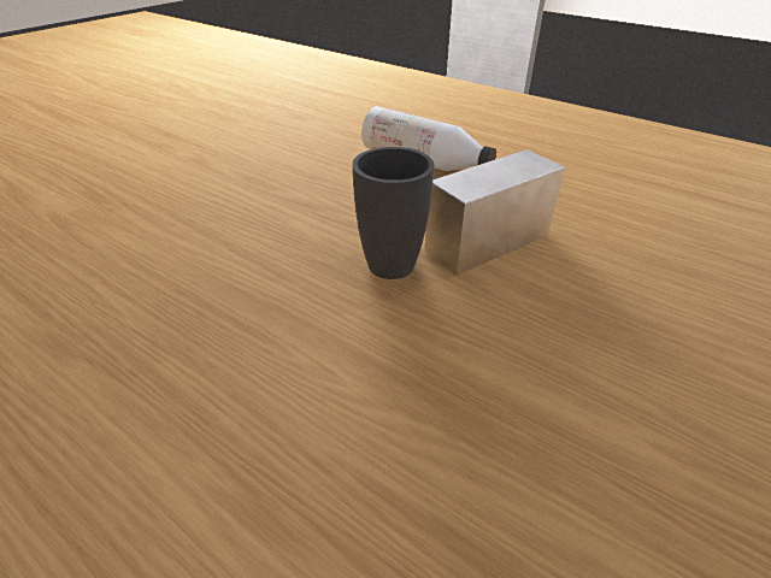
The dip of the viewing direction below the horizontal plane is 39°.
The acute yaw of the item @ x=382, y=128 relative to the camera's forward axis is 57°.
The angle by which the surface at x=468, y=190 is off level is 0°.
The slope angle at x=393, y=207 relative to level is 88°.
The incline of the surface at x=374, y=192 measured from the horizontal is 89°.
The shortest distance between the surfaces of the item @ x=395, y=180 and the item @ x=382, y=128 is 178mm.
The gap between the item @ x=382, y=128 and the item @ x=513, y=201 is 81mm.
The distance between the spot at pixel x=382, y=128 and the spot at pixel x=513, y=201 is 272mm.
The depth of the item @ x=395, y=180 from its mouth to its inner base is 112mm.
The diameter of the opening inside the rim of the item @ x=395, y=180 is 65mm.
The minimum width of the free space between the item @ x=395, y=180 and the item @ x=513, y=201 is 8mm.
